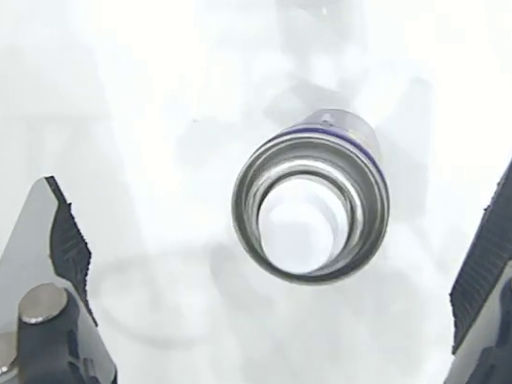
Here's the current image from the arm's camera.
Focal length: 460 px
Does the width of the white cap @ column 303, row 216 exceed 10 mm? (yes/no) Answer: Yes.
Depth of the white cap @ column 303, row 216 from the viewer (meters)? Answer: 0.11 m.
